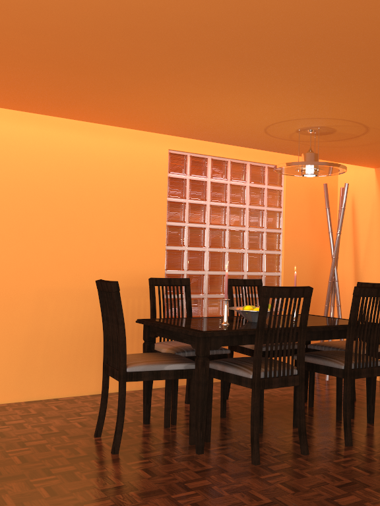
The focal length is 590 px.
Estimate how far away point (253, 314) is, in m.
3.272
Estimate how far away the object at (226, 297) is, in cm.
310.0
